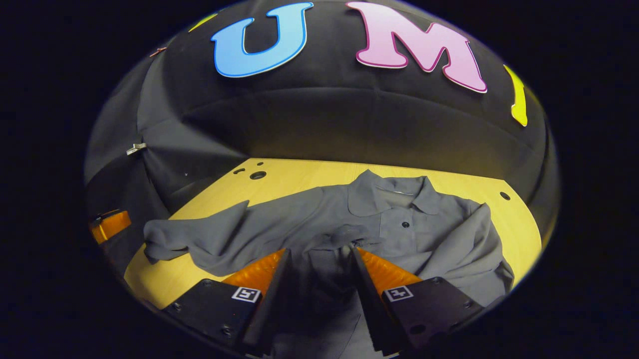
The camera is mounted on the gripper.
Can you tell me whether the wooden table at column 299, row 174 or the grey collared shirt at column 400, row 224 is closer to the camera?
the grey collared shirt
If I'm looking through this camera, how far away is point column 376, row 209?
approx. 31.6 cm
Tell me: point column 269, row 215 or point column 227, row 186, which is nearer the camera?
point column 269, row 215
For this image, is the camera closer to point column 401, row 241 or not, when compared with point column 246, row 100?
yes
Depth estimate for point column 271, row 249, please.
approx. 22.7 cm
Taking depth into account, what's the distance between point column 376, row 209 and the wooden table at column 299, row 174?
approx. 24.9 cm
Estimate depth: point column 389, row 117.
approx. 34.7 cm
